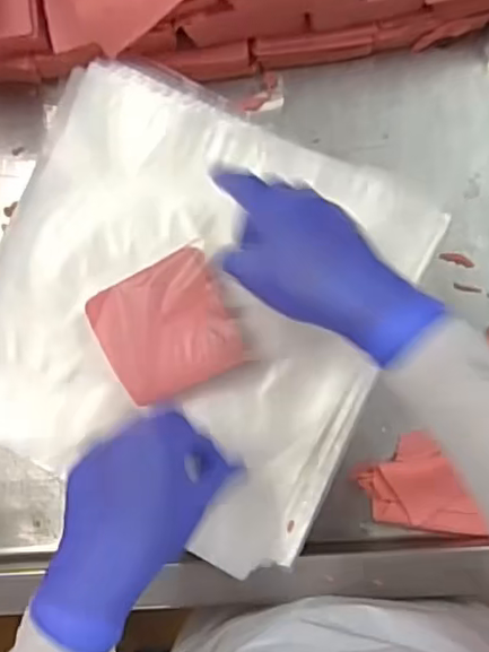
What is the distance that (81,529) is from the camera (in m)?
0.379

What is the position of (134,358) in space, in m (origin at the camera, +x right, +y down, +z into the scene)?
(-0.079, 0.024, 0.486)

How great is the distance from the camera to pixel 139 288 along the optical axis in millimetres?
487

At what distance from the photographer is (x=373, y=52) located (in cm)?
58.5

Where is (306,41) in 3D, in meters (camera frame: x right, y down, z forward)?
(0.047, -0.220, 0.574)

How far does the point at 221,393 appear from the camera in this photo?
496mm

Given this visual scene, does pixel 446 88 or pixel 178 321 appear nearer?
pixel 178 321

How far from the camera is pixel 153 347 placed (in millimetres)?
488

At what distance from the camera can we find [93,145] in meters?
0.532

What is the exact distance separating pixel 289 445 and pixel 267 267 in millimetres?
143

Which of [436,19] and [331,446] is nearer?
[331,446]

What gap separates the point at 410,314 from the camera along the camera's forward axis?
0.381 m

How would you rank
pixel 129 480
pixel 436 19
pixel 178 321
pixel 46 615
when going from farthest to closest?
pixel 436 19, pixel 178 321, pixel 129 480, pixel 46 615

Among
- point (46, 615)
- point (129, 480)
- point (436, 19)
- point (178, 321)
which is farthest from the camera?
point (436, 19)

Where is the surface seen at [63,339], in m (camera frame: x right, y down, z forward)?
(-0.139, 0.011, 0.520)

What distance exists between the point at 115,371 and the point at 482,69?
1.244 ft

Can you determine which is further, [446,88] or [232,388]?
[446,88]

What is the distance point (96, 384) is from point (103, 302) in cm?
5.9

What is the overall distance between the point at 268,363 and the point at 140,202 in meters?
0.155

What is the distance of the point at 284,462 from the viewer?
0.493 metres

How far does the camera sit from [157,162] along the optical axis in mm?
530

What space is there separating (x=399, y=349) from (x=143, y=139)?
0.878 feet

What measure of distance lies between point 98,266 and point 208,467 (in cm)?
18.3
